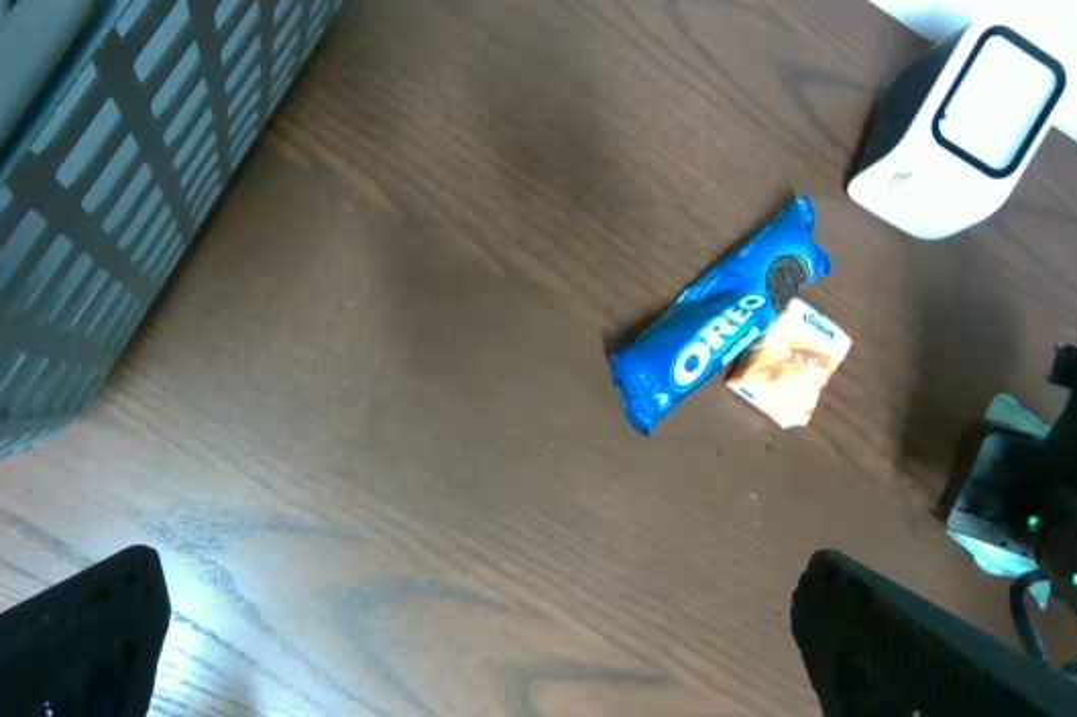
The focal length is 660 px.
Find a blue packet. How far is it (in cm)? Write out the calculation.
Location: (723, 312)
Opposite edges: (695, 283), (749, 344)
Span in pixels = √((749 - 695)² + (344 - 283)²) = 81 px
True span ≈ 5.3 cm
Distance from the camera = focal length × true span / span in pixels = 660 × 5.3 / 81 = 43.2 cm
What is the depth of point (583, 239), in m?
0.435
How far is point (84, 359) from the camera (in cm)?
29.2
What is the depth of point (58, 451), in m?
0.348
